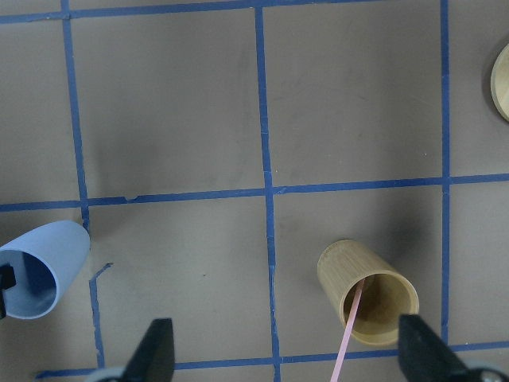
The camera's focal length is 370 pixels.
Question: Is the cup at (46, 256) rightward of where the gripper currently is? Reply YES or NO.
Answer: NO

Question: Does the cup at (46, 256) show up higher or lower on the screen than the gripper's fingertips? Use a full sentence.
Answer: In the picture, the cup at (46, 256) appears higher than the gripper's fingertips.

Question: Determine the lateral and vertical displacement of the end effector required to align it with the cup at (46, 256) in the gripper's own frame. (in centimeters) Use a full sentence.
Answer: The in-plane displacement from the gripper axis to the cup at (46, 256) amounts to 22.3 centimeters left and 3.1 centimeters down.

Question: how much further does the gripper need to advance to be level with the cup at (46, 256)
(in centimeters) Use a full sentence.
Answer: The fingertips would draw even with the cup at (46, 256) after a forward move of 20.7 centimeters.

